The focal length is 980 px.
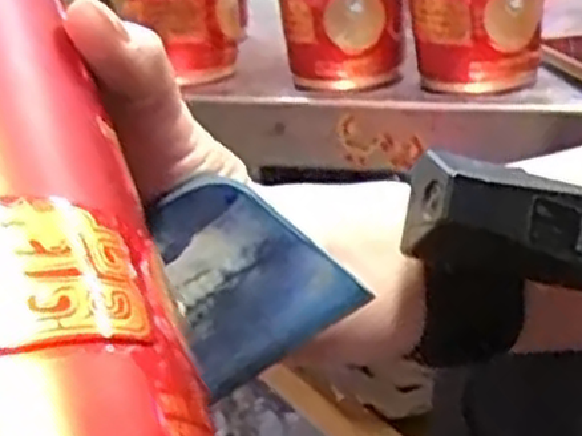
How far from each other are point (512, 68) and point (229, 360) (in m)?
0.351

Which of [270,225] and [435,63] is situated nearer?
[270,225]

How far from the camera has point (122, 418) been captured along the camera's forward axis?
0.170 metres

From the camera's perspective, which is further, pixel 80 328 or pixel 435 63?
pixel 435 63

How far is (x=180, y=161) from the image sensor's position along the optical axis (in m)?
0.280

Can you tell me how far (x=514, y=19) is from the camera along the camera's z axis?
0.561 metres

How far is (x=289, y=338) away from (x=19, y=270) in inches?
5.02

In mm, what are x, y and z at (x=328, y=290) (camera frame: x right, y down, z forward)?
(11, 21, 290)

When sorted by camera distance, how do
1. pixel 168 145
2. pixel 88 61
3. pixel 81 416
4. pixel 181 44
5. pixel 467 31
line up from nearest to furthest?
pixel 81 416 < pixel 88 61 < pixel 168 145 < pixel 467 31 < pixel 181 44

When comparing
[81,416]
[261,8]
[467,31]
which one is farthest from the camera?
[261,8]

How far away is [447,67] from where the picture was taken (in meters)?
0.611

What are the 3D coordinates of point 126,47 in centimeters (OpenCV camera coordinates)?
(-4.0, -4.2, 24.3)

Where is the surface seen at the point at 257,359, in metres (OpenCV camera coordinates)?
(-0.010, 0.042, 0.292)

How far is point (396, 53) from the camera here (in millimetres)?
624

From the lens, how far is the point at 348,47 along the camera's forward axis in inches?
23.70

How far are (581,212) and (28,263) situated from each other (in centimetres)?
18.3

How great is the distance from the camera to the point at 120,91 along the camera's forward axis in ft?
0.829

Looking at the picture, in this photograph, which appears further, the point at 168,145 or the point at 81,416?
the point at 168,145

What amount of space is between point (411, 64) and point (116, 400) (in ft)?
1.623

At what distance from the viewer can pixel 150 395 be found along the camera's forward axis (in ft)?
0.577

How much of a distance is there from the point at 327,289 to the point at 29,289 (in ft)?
0.420

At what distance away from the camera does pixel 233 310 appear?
28.6 cm

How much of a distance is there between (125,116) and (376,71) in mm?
379
